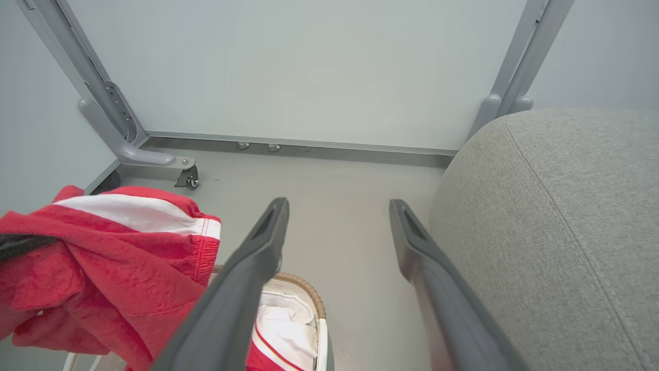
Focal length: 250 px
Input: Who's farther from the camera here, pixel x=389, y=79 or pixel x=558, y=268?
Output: Pixel x=389, y=79
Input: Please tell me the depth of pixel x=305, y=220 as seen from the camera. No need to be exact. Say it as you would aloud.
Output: Sixty-one centimetres
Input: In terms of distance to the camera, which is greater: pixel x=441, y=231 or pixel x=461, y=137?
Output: Pixel x=461, y=137
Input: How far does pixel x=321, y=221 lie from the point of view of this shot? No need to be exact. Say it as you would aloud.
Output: Sixty centimetres
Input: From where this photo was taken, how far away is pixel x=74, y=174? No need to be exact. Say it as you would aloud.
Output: Fifty-six centimetres
